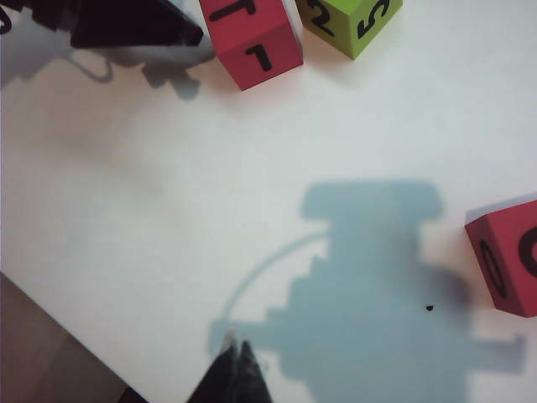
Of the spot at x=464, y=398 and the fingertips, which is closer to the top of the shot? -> the fingertips
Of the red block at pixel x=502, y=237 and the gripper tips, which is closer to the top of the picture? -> the red block at pixel x=502, y=237
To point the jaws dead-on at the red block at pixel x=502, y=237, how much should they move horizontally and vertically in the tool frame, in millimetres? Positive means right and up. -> [115, -27]
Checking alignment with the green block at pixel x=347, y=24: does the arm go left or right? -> right
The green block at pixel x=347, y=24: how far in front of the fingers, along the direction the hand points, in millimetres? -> 193
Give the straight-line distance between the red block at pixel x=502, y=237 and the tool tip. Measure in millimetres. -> 145
